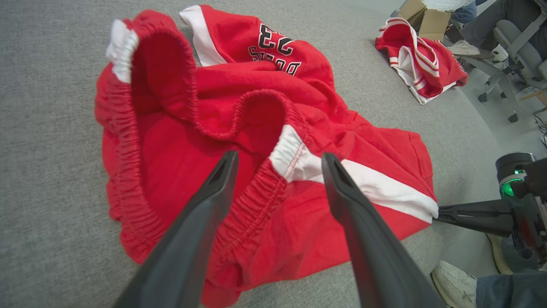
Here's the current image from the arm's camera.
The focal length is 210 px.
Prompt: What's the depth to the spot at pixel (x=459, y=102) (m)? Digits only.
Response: 0.395

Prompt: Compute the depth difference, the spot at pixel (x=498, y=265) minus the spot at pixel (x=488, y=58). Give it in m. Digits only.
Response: -0.806

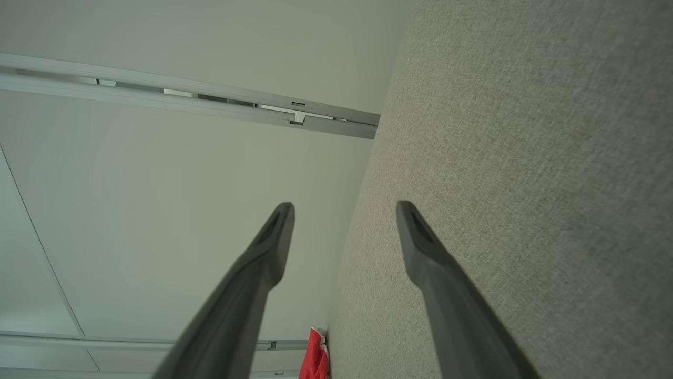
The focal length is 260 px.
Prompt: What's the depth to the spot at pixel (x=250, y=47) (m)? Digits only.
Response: 0.589

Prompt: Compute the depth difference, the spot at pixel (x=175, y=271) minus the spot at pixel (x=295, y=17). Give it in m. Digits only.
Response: 0.236

